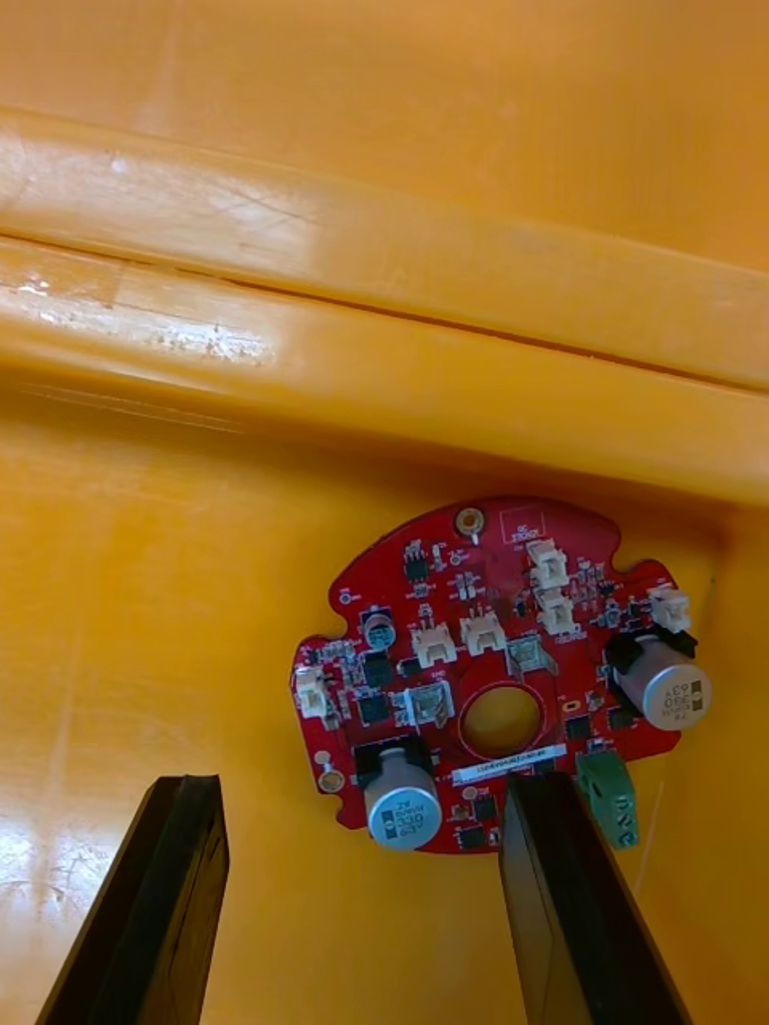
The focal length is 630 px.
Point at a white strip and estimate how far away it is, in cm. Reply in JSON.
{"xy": [487, 771], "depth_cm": 15.0}
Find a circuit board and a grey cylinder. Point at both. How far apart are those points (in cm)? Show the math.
Circuit board: at (431, 617), depth: about 13.9 cm
Grey cylinder: at (404, 806), depth: about 13.1 cm
Difference across the image: about 3.9 cm
Depth difference = 13.9 - 13.1 = 0.8 cm
Distance = sqrt(difference across the image^2 + depth difference^2) = sqrt(3.9^2 + 0.8^2) = 4.0 cm
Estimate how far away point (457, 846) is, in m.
0.155
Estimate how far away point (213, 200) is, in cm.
7.9
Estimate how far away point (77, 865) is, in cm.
15.1
